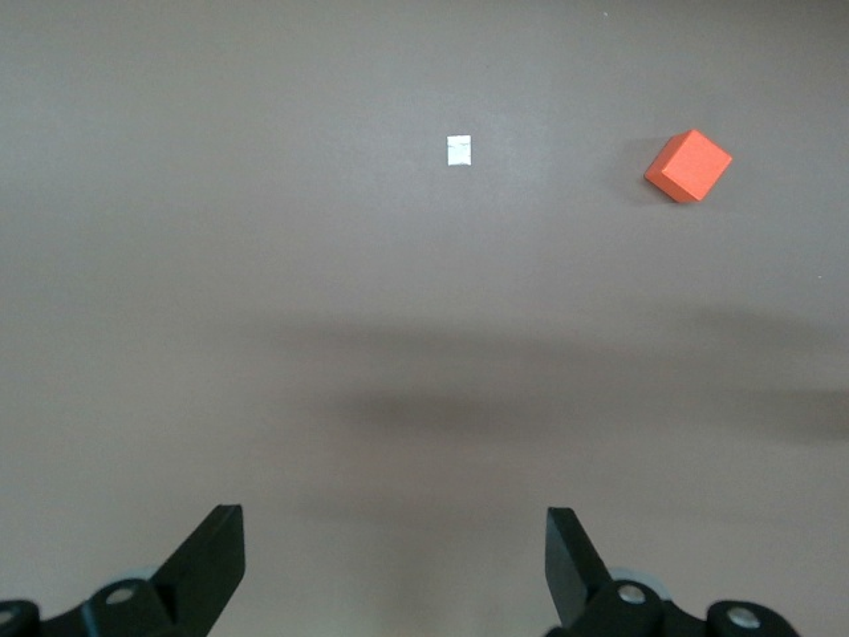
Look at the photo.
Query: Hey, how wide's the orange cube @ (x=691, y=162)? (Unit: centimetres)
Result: 6cm
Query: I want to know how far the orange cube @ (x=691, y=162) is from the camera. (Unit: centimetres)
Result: 49cm
